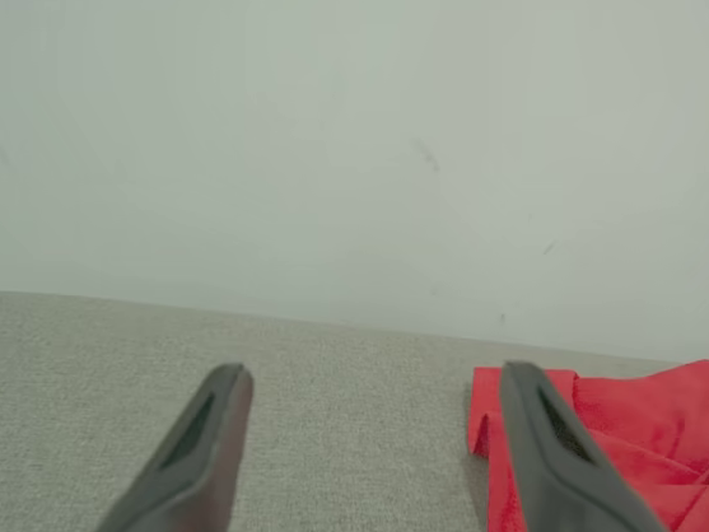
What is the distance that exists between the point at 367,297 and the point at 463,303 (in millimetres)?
114

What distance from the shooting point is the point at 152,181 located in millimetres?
639

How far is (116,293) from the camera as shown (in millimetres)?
683

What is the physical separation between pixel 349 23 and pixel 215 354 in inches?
14.52

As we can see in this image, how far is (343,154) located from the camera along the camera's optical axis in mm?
647

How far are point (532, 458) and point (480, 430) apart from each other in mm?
238

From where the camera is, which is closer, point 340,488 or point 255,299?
point 340,488

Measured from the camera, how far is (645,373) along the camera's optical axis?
17.28 inches

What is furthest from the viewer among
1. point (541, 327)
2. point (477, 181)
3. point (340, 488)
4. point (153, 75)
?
point (541, 327)

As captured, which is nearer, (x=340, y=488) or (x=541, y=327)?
(x=340, y=488)

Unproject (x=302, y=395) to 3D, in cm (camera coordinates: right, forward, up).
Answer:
(-2.8, 33.7, -7.0)

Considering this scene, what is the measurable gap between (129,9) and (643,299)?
63.9 centimetres

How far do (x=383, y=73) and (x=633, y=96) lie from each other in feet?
0.854

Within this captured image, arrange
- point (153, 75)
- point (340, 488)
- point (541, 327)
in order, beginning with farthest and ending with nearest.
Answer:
1. point (541, 327)
2. point (153, 75)
3. point (340, 488)

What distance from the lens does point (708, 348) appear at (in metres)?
0.782

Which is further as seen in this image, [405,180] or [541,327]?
[541,327]

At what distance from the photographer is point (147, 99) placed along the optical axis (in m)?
0.609

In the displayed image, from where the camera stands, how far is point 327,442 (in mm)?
297

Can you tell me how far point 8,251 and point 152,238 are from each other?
149 mm

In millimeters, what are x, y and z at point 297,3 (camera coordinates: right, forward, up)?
(-53, 587, 241)

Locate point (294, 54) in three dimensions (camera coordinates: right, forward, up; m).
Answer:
(-0.057, 0.604, 0.200)

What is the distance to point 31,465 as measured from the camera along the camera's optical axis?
262mm

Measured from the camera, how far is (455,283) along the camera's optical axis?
2.356ft
